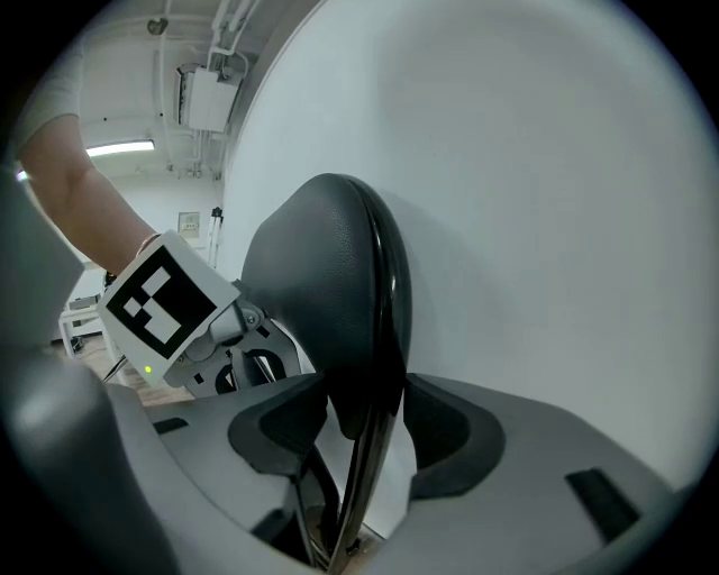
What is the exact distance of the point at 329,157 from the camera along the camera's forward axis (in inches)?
9.24

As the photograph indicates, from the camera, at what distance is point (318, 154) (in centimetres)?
25.3

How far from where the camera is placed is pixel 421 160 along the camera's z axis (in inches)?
5.52

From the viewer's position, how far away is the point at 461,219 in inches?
5.01

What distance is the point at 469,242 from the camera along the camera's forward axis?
0.412 ft

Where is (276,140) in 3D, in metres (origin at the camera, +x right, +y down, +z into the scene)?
(-0.257, -0.451, 0.388)

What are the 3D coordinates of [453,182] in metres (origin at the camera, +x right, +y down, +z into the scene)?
(0.082, -0.094, 0.125)

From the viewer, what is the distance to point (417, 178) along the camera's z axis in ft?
0.484

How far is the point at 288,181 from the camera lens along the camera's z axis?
333mm

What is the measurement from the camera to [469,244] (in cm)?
12.6

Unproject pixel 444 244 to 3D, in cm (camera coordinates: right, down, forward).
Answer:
(7.5, -3.9, 14.0)

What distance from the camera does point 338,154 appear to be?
22.0 cm
